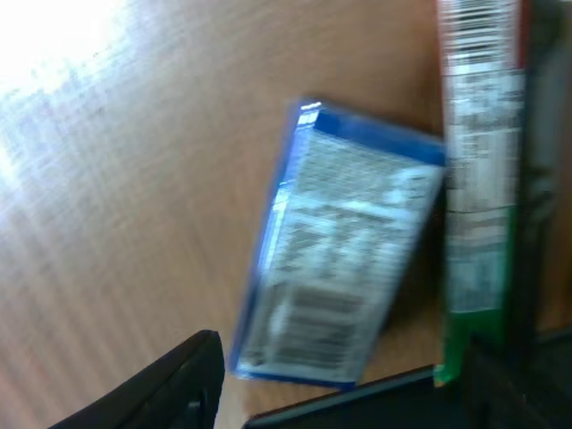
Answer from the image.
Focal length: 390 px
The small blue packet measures 38 millimetres across.
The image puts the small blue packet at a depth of 89 millimetres.
